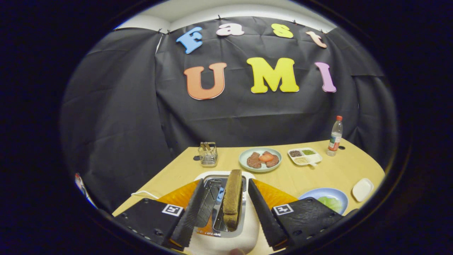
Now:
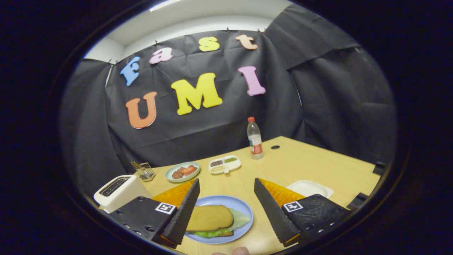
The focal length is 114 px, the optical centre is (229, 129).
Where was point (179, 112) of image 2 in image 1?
[253, 90]
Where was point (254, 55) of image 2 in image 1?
[325, 53]
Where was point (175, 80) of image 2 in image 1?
[251, 56]
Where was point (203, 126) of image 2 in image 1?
[278, 111]
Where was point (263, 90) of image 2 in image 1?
[334, 89]
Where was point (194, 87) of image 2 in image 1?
[273, 68]
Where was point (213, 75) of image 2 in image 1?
[292, 61]
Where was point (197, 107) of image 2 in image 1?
[274, 89]
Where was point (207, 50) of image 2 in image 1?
[282, 36]
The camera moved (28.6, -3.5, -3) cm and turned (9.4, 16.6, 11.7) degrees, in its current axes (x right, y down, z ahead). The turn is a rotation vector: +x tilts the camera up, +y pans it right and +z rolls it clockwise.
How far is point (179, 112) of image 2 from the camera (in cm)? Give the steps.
In image 1: (253, 90)
Lens distortion: too large to triangulate
Estimated depth: about 79.9 cm
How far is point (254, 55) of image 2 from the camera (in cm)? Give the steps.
In image 1: (325, 53)
Lens distortion: too large to triangulate
Estimated depth: about 84.7 cm
